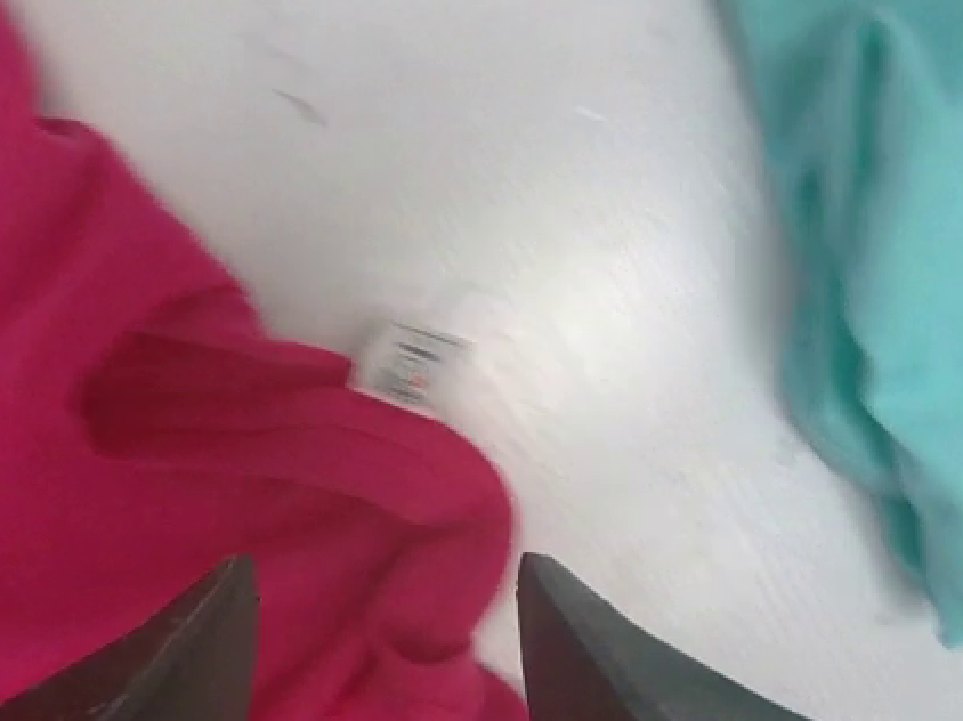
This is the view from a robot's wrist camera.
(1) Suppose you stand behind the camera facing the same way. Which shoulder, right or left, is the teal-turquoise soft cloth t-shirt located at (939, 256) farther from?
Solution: left
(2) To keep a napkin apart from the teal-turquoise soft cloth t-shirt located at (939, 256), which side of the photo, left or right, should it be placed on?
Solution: left
